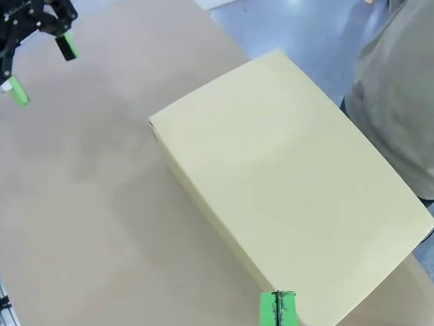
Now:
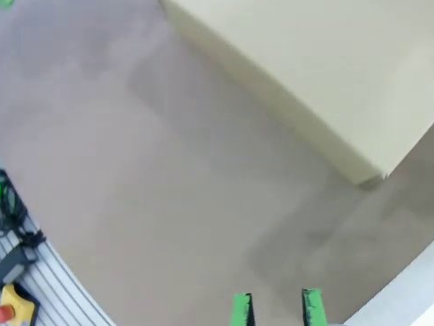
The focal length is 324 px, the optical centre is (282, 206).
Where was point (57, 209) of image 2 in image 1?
[30, 292]
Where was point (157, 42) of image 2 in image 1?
[144, 165]
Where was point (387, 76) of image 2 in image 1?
[334, 252]
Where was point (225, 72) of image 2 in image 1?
[198, 211]
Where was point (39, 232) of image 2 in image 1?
[5, 298]
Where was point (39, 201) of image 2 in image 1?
[14, 279]
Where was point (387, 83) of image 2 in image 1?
[333, 259]
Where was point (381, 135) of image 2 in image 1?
[320, 304]
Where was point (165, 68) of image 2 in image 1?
[147, 193]
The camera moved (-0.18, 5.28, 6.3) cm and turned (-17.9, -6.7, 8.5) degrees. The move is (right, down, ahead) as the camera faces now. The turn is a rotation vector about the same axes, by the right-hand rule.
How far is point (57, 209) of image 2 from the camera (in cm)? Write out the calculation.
Same point in image 1: (30, 292)
Lens distortion: too large to triangulate
Depth by eye ~ 40.1 cm
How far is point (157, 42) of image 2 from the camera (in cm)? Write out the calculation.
Same point in image 1: (144, 165)
Lens distortion: too large to triangulate
Depth by eye ~ 40.4 cm
